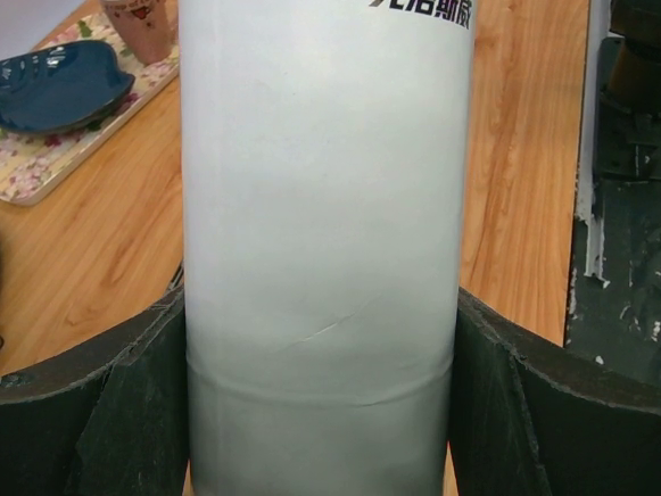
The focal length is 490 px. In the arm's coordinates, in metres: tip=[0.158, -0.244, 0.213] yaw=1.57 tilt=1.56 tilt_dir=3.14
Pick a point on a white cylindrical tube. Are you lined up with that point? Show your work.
White cylindrical tube: at (327, 36)
Spot straight below the gripper: (322, 287)
Offset right in the picture ≈ 0.014 m
Offset up in the picture ≈ -0.006 m, after correcting for the viewing angle (in raw pixels, the point is above the landing spot)
Picture right, in the arm's axes = (cos(yaw), sin(yaw)) = (cos(1.57), sin(1.57)) = (0.001, 1.000)
Picture up, in the arm's axes = (-sin(yaw), cos(yaw)) = (-1.000, 0.001)
Move = offset right × picture right + offset up × picture up = 0.014 × (0.001, 1.000) + (-0.006) × (-1.000, 0.001) = (0.006, 0.014) m
Goal = tip + move = (0.158, -0.244) + (0.006, 0.014) = (0.164, -0.230) m
Distance to move = √(0.006² + 0.014²) = 0.015 m
Lined up (within 0.02 m)? 0.015 < 0.02, so yes
